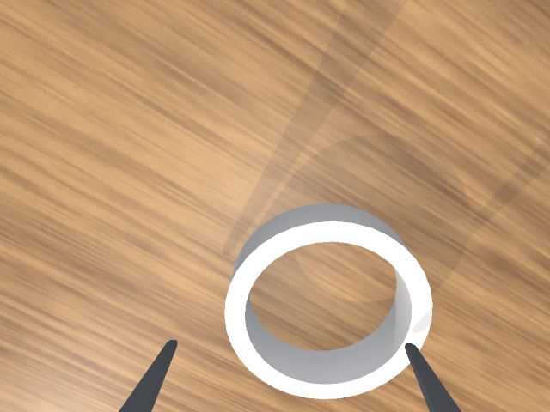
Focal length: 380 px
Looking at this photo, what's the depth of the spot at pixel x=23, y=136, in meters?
0.174

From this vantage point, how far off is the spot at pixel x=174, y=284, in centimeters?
19.8

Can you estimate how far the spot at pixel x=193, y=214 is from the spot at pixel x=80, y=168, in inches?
2.2

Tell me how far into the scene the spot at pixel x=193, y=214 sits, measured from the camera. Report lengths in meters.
0.185

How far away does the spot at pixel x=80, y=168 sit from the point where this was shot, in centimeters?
17.9

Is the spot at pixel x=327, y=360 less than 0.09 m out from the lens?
Nope.

